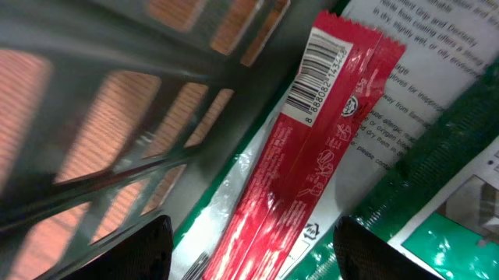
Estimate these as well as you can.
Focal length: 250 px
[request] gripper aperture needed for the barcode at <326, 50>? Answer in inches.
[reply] That'd be about 0.5 in.
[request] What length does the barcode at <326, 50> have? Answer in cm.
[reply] around 3.1 cm
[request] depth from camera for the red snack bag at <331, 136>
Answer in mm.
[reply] Its depth is about 92 mm.
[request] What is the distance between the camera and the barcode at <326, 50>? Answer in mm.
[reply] The camera is 88 mm from the barcode at <326, 50>.
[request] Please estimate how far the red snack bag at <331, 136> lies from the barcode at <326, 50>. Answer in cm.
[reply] Estimated: 3.0 cm.
